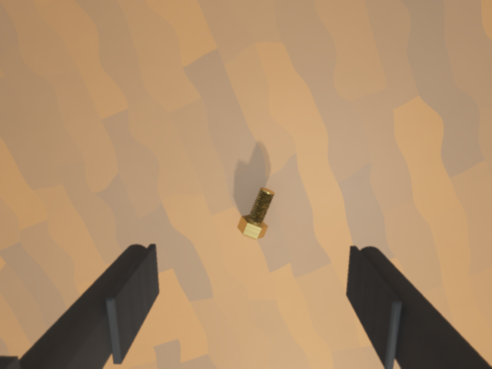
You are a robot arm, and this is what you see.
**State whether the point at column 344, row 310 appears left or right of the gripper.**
Right

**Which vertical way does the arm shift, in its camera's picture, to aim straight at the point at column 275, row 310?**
Down

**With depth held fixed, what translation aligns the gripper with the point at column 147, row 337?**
3.6 in left and 5.5 in down

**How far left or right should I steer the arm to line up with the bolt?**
0.1 in right

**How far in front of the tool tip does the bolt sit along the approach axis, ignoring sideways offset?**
4.5 in

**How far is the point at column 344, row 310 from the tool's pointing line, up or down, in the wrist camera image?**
4.2 in down

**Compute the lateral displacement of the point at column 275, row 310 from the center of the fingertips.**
0.8 in right

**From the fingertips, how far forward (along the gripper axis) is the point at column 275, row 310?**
5.0 in

